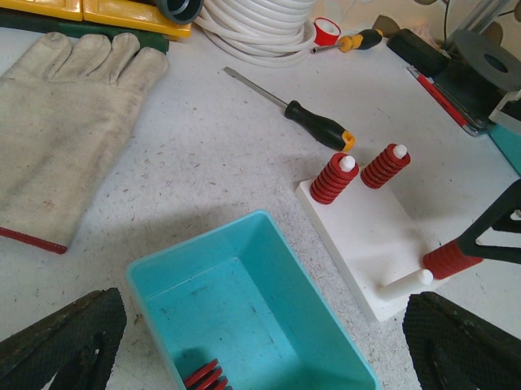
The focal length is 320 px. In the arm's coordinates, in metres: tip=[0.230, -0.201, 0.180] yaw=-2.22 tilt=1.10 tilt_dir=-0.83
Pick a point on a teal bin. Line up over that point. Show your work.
Teal bin: at (229, 296)
Spot straight below the gripper: (194, 371)
Offset right in the image ~ 0.025 m
Offset up in the image ~ 0.061 m
Image right, in the arm's axes = (cos(yaw), sin(yaw)) = (cos(-2.22), sin(-2.22)) = (-0.605, -0.797)
Image up, in the arm's axes = (-sin(yaw), cos(yaw)) = (0.797, -0.605)
Move = offset right * image right + offset up * image up = 0.025 * (-0.605, -0.797) + 0.061 * (0.797, -0.605) = (0.033, -0.057) m
Goal = tip + move = (0.230, -0.201) + (0.033, -0.057) = (0.263, -0.258) m
Distance to move = sqrt(0.033**2 + (-0.057)**2) = 0.066 m
Already lined up (within 0.02 m)? 0.066 >= 0.02, so no
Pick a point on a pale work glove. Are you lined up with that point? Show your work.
Pale work glove: at (71, 101)
Spot straight below the gripper: (194, 371)
Offset right in the image ~ -0.145 m
Offset up in the image ~ 0.216 m
Image right, in the arm's axes = (cos(yaw), sin(yaw)) = (cos(-2.22), sin(-2.22)) = (-0.605, -0.797)
Image up, in the arm's axes = (-sin(yaw), cos(yaw)) = (0.797, -0.605)
Move = offset right * image right + offset up * image up = -0.145 * (-0.605, -0.797) + 0.216 * (0.797, -0.605) = (0.260, -0.015) m
Goal = tip + move = (0.230, -0.201) + (0.260, -0.015) = (0.490, -0.216) m
Distance to move = sqrt(0.260**2 + (-0.015)**2) = 0.260 m
Lined up (within 0.02 m)? 0.260 >= 0.02, so no
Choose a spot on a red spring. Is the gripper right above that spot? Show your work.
Red spring: at (386, 166)
Spot straight below the gripper: (194, 371)
Offset right in the image ~ 0.180 m
Offset up in the image ~ 0.207 m
Image right, in the arm's axes = (cos(yaw), sin(yaw)) = (cos(-2.22), sin(-2.22)) = (-0.605, -0.797)
Image up, in the arm's axes = (-sin(yaw), cos(yaw)) = (0.797, -0.605)
Move = offset right * image right + offset up * image up = 0.180 * (-0.605, -0.797) + 0.207 * (0.797, -0.605) = (0.056, -0.269) m
Goal = tip + move = (0.230, -0.201) + (0.056, -0.269) = (0.286, -0.470) m
Distance to move = sqrt(0.056**2 + (-0.269)**2) = 0.275 m
Lined up (within 0.02 m)? 0.275 >= 0.02, so no
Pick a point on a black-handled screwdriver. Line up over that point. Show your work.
Black-handled screwdriver: at (324, 129)
Spot straight below the gripper: (194, 371)
Offset right in the image ~ 0.125 m
Offset up in the image ~ 0.274 m
Image right, in the arm's axes = (cos(yaw), sin(yaw)) = (cos(-2.22), sin(-2.22)) = (-0.605, -0.797)
Image up, in the arm's axes = (-sin(yaw), cos(yaw)) = (0.797, -0.605)
Move = offset right * image right + offset up * image up = 0.125 * (-0.605, -0.797) + 0.274 * (0.797, -0.605) = (0.143, -0.265) m
Goal = tip + move = (0.230, -0.201) + (0.143, -0.265) = (0.373, -0.466) m
Distance to move = sqrt(0.143**2 + (-0.265)**2) = 0.301 m
Already lined up (within 0.02 m)? 0.301 >= 0.02, so no
